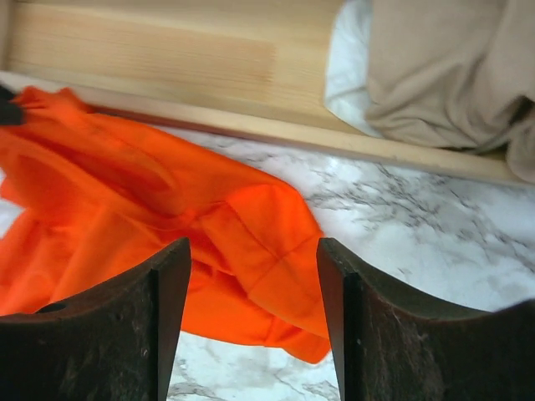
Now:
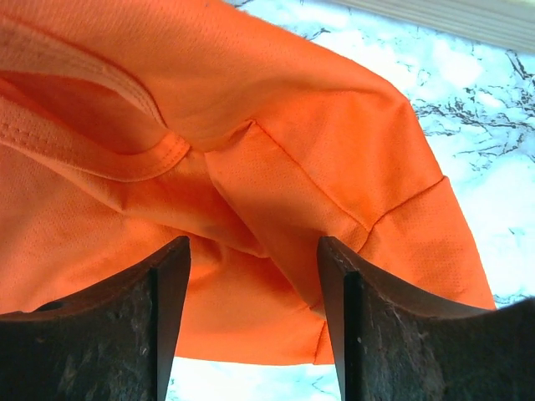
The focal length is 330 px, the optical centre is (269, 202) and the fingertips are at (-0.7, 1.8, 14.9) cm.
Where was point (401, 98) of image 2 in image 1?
[297, 192]
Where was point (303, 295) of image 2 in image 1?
[254, 300]
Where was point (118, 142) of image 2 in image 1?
[163, 209]
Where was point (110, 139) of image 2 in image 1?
[160, 208]
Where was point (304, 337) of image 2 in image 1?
[258, 327]
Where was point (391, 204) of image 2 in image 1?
[293, 246]
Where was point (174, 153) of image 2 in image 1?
[189, 217]
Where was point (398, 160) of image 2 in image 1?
[294, 222]
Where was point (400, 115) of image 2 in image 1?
[297, 200]
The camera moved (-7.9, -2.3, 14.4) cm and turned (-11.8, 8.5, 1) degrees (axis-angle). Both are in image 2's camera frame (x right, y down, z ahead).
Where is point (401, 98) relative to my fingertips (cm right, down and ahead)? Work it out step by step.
Match in image 1: (297, 192)
Lens distortion: small
Without the rotation = (297, 192) rotated by (11.8, -8.5, -1) degrees = (247, 122)
Parallax in x = 247 − 401 = -154 px
Pixels from centre = 247 − 269 = -22 px
Depth = (focal length × move right − pixels from centre × move ahead) ÷ parallax = (330 × (-7.9) − (-22) × 14.4) ÷ (-154) = (-2607 − (-316.8)) ÷ (-154) = -2290.2 ÷ (-154) = 14.9 cm
Right of the camera = (x − centre x) × depth ÷ focal length = (401 − 269) × 14.9 ÷ 330 = 6.0 cm
Down from the camera = (y − centre y) × depth ÷ focal length = (98 − 202) × 14.9 ÷ 330 = -4.7 cm
Offset = (right, down, depth) − fingertips = (6.0, -4.7, 14.9) − (-0.7, 1.8, 14.9) = (6.7, -6.5, 0.0) cm
Between the fingers? no
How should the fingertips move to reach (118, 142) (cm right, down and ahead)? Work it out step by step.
Match in image 1: (163, 209)
Lens distortion: small
Without the rotation = (163, 209) rotated by (11.8, -8.5, -1) degrees = (103, 141)
Parallax in x = 103 − 118 = -15 px
Pixels from centre = 103 − 269 = -166 px
Depth = (focal length × move right − pixels from centre × move ahead) ÷ parallax = (330 × (-7.9) − (-166) × 14.4) ÷ (-15) = (-2607 − (-2390.4)) ÷ (-15) = -216.6 ÷ (-15) = 14.4 cm
Right of the camera = (x − centre x) × depth ÷ focal length = (118 − 269) × 14.4 ÷ 330 = -6.6 cm
Down from the camera = (y − centre y) × depth ÷ focal length = (142 − 202) × 14.4 ÷ 330 = -2.6 cm
Offset = (right, down, depth) − fingertips = (-6.6, -2.6, 14.4) − (-0.7, 1.8, 14.9) = (-5.9, -4.4, -0.5) cm
Between the fingers? no
